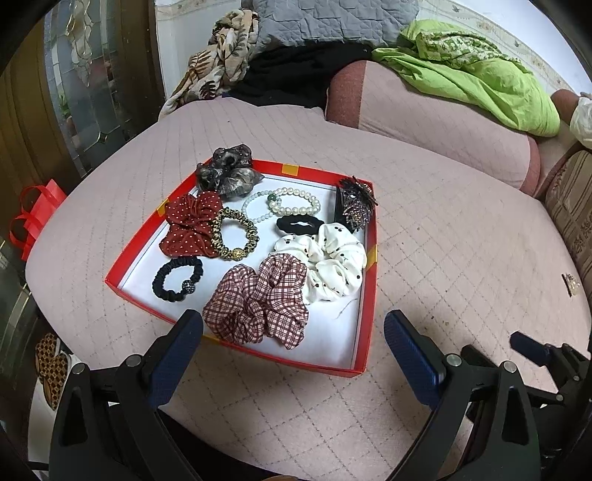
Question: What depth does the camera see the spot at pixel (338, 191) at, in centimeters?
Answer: About 27.7cm.

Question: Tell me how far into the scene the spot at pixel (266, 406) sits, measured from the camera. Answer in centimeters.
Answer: Somewhere near 15.4cm.

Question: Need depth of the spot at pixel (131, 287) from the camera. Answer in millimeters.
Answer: Around 204mm.

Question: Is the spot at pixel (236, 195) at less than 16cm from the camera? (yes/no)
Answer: No

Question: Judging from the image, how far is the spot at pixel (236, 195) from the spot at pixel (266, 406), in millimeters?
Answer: About 247mm apart.

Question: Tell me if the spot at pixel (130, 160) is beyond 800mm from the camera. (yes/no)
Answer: No

